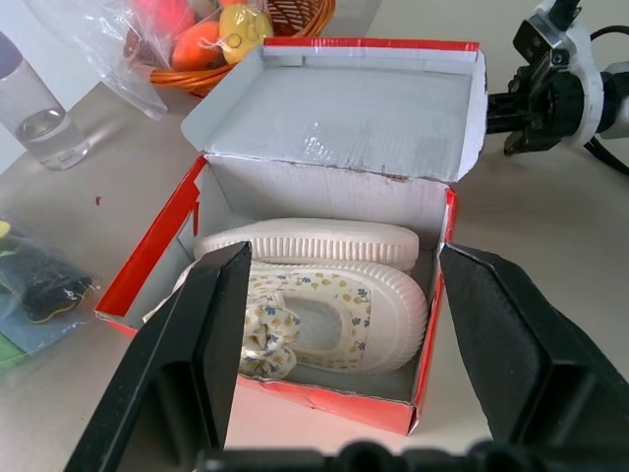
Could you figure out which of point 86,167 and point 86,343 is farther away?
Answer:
Point 86,167.
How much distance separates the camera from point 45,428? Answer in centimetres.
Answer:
27.7 centimetres.
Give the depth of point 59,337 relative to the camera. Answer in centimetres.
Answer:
31.5 centimetres.
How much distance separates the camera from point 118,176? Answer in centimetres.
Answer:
43.5 centimetres.
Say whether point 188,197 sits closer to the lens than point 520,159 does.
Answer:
Yes.
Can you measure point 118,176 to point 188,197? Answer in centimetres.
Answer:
19.4 centimetres.
